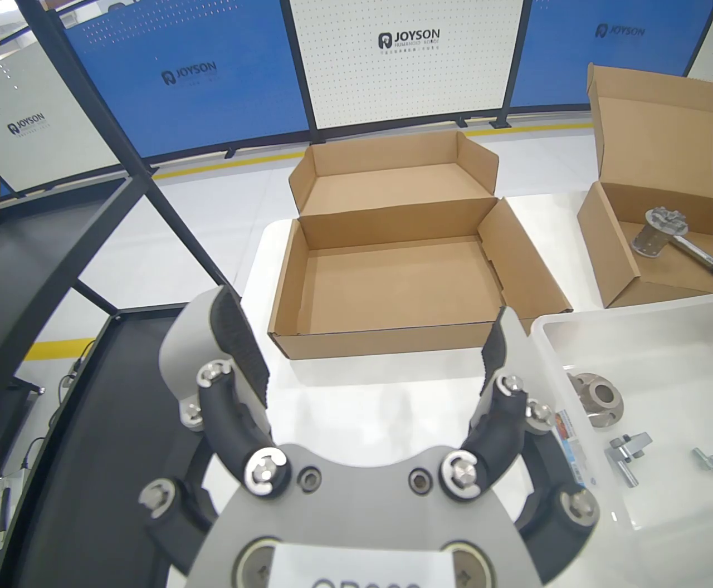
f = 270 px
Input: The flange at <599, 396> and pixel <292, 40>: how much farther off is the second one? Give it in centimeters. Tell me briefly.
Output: Pixel <292, 40> is 120.5 centimeters farther back.
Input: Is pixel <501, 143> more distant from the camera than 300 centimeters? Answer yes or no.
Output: no
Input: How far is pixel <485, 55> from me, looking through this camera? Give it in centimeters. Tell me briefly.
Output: About 160.5 centimeters from the camera.
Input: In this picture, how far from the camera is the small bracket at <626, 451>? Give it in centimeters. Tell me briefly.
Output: 23.2 centimeters, roughly.
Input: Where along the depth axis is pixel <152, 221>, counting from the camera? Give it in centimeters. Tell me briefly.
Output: I'd estimate 156.0 centimeters.
